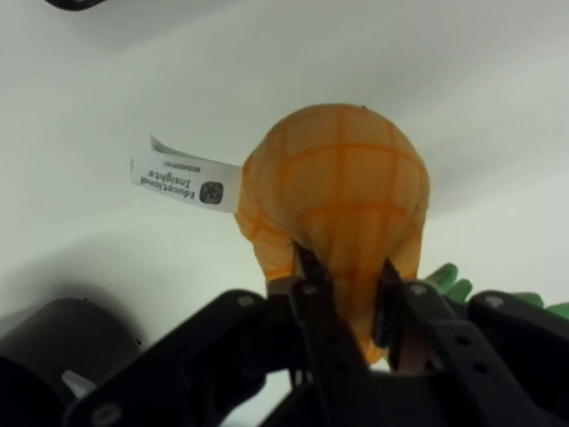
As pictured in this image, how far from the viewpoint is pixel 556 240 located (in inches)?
11.43

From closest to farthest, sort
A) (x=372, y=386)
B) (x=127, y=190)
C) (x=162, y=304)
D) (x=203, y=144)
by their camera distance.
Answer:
1. (x=372, y=386)
2. (x=203, y=144)
3. (x=127, y=190)
4. (x=162, y=304)

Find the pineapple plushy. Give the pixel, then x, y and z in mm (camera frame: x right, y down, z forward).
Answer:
(339, 169), at (18, -15, 152)

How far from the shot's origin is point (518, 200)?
28.7 centimetres

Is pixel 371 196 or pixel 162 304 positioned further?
pixel 162 304

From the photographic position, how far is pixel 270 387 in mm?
360

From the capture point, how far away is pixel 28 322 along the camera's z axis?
0.33 m

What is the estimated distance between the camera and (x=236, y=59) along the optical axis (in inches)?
11.37

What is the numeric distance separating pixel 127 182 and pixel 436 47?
22.7cm

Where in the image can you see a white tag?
[186,180]

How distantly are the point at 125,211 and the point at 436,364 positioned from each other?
28.8 centimetres

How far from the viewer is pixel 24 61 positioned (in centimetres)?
31.6

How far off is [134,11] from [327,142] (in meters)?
0.21

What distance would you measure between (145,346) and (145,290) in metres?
0.05

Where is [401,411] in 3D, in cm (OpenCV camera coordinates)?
(2.2, 3.8, 8.7)

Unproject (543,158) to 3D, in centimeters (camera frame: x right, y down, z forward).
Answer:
(15.1, -3.2, 27.7)

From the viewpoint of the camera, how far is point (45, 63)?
313 millimetres

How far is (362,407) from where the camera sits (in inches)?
3.04

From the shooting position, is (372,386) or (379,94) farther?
(379,94)
